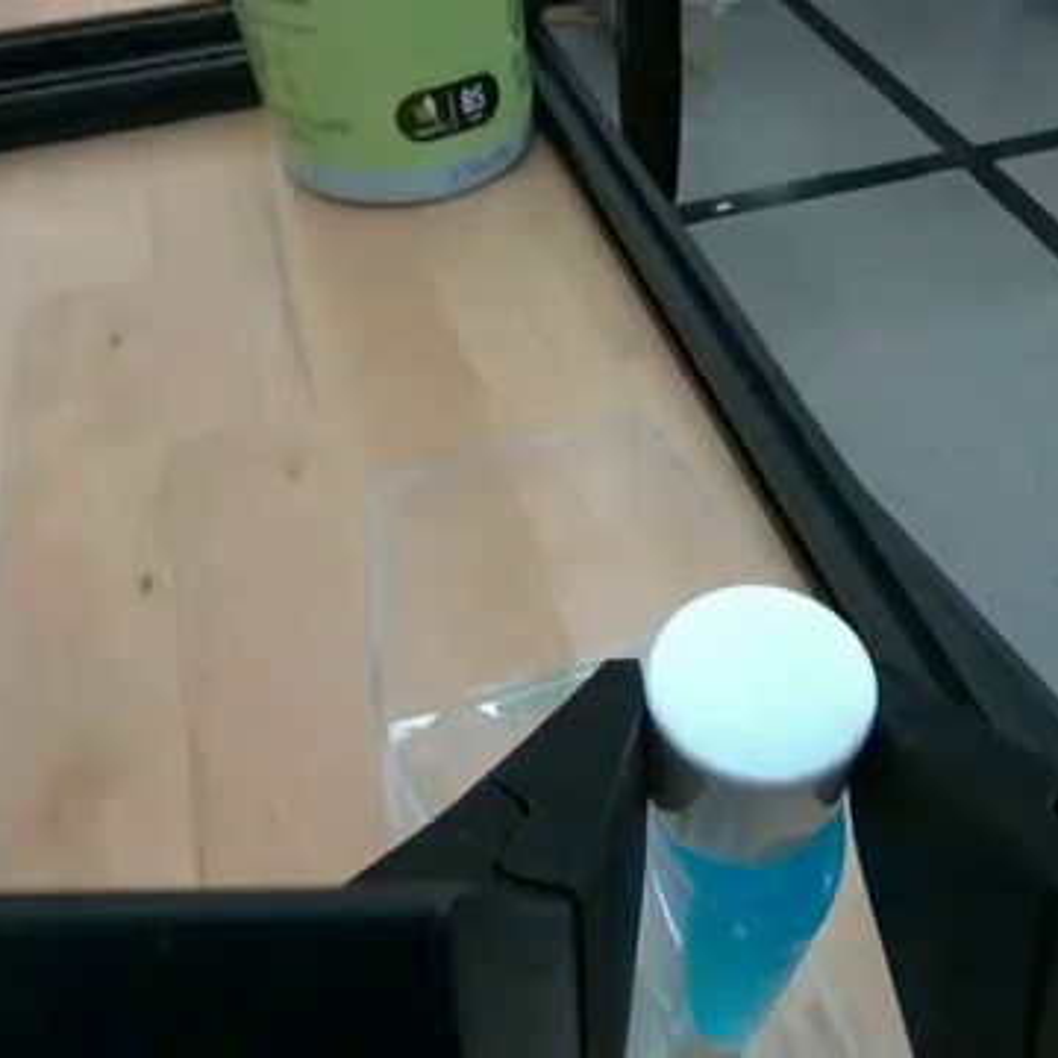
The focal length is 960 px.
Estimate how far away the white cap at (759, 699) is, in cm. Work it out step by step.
Physical size ≈ 2.8 cm
Edge pixels: (759, 586), (759, 853)
Apparent size = 853 - 586 = 267 px
Distance = focal length × physical size / apparent size = 960 × 2.8 / 267 = 10.1 cm
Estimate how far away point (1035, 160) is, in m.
1.962
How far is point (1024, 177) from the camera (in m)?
1.922
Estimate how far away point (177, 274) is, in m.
0.344
